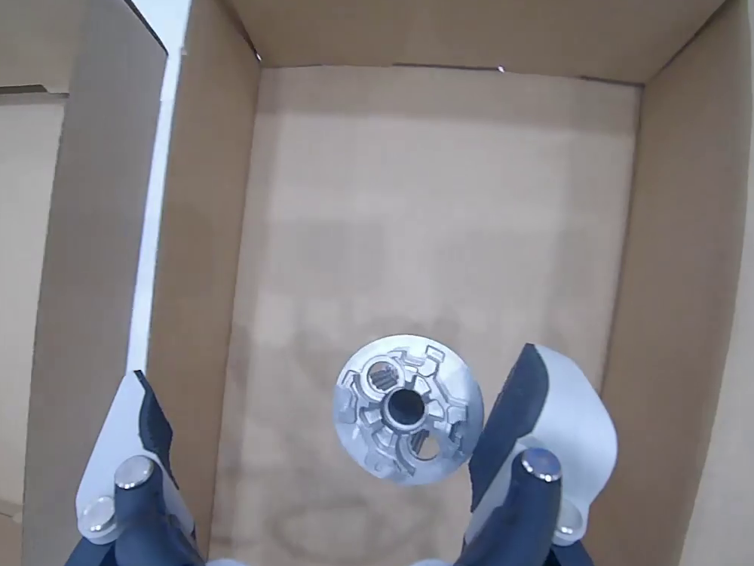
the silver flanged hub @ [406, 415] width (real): 1.7 inches
